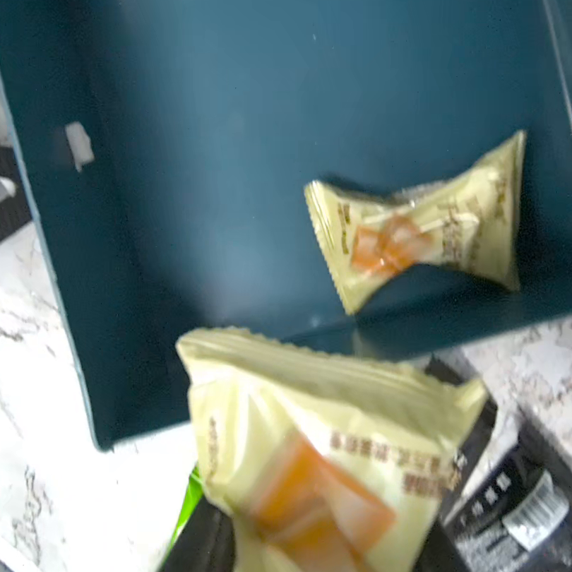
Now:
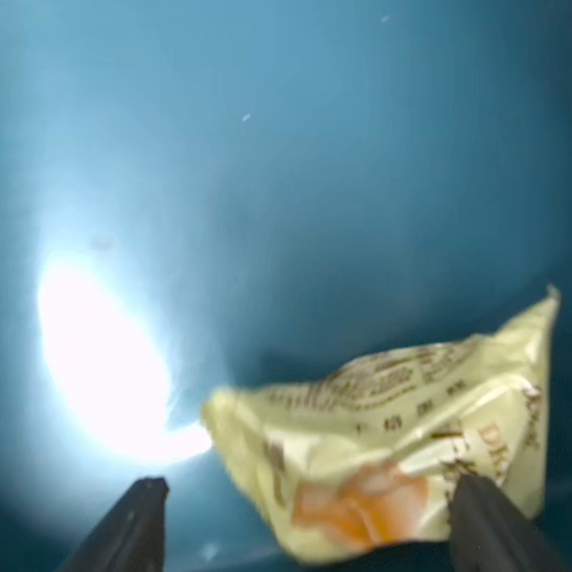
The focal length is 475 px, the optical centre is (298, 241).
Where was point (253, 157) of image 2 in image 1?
[286, 5]
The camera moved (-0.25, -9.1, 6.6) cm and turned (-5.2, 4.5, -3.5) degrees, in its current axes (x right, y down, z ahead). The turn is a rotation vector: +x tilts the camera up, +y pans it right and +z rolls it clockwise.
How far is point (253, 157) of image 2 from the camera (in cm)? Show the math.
Match in image 1: (286, 5)
Lens distortion: small, but non-square pixels can throw off triangulation
Estimated depth ≈ 12.5 cm
